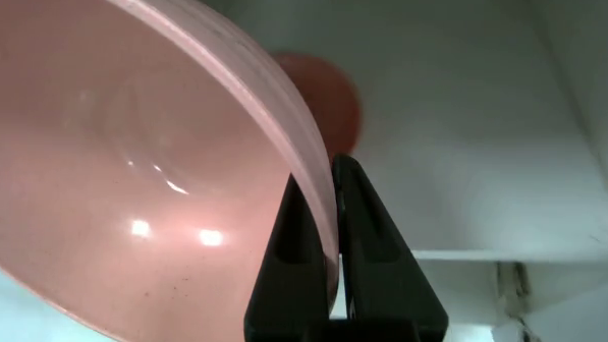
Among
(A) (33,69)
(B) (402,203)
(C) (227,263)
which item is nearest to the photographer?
(A) (33,69)

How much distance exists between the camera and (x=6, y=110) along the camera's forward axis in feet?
0.397

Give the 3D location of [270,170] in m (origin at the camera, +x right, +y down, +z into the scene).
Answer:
(-0.014, 0.000, 0.138)

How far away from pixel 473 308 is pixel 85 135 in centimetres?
43.2

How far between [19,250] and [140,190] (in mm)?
49

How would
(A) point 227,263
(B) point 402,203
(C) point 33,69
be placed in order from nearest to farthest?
(C) point 33,69 < (A) point 227,263 < (B) point 402,203

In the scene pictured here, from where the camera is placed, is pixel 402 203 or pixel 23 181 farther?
pixel 402 203

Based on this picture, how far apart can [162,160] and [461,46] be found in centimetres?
22.9

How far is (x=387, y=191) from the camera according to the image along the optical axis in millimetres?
212

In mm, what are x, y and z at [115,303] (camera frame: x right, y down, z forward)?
(-82, 58, 144)

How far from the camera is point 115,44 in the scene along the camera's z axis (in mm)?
117

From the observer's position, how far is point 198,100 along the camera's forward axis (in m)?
0.133

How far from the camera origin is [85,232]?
146 millimetres

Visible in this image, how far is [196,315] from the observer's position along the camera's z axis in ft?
0.470

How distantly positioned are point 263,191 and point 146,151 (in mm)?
57

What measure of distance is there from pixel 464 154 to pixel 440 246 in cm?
6.3

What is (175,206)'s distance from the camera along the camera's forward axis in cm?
15.6

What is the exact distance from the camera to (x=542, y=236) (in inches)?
6.97

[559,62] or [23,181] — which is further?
[559,62]

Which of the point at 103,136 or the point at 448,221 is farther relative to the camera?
the point at 448,221

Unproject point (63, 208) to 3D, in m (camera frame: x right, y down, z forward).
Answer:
(-0.103, 0.016, 0.142)

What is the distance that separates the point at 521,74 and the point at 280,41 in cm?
19.8

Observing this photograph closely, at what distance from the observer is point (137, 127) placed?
14.3 cm
